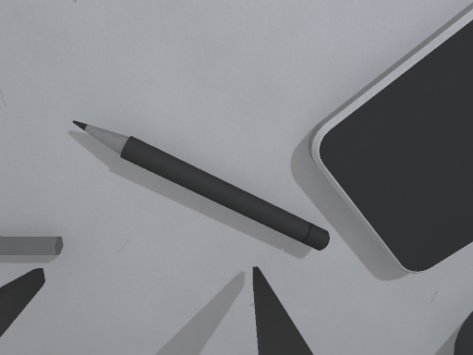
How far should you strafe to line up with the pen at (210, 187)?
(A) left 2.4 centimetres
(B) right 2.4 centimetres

B

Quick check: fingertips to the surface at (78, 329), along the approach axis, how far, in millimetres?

6 millimetres

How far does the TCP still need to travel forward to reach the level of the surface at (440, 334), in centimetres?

0.8 centimetres

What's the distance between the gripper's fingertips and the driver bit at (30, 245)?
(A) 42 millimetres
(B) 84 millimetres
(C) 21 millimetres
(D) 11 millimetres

A

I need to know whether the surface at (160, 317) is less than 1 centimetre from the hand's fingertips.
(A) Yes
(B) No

B

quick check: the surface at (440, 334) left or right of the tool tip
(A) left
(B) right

B

